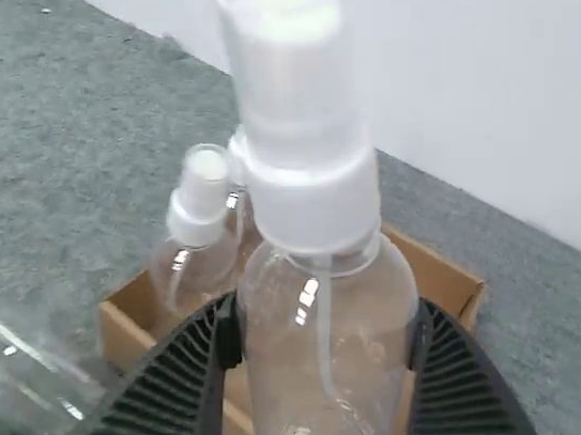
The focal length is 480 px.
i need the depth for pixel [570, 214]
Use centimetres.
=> 38.3 cm
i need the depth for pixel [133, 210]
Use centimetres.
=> 35.0 cm
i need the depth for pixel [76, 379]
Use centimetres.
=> 26.4 cm
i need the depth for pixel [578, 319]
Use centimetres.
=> 33.9 cm
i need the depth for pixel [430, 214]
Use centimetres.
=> 39.5 cm
